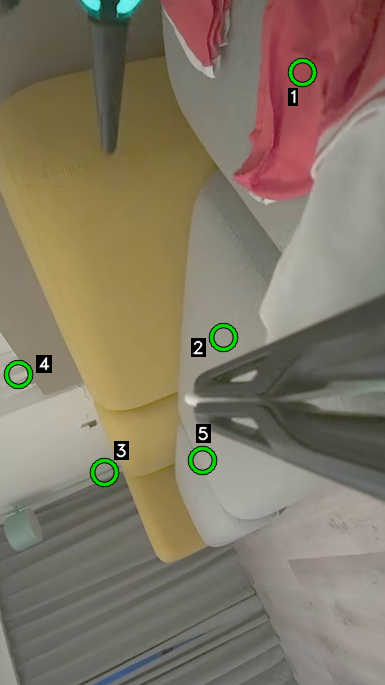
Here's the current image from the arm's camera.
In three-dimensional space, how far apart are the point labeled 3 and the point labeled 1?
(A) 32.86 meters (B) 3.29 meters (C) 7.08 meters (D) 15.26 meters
B
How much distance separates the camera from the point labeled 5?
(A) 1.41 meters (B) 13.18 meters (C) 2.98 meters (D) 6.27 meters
A
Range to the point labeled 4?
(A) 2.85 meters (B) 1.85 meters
B
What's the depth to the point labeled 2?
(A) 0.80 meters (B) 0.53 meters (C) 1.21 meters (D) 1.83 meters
A
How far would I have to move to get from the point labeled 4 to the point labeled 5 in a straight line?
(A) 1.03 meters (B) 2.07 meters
A
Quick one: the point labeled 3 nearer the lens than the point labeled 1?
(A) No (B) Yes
A
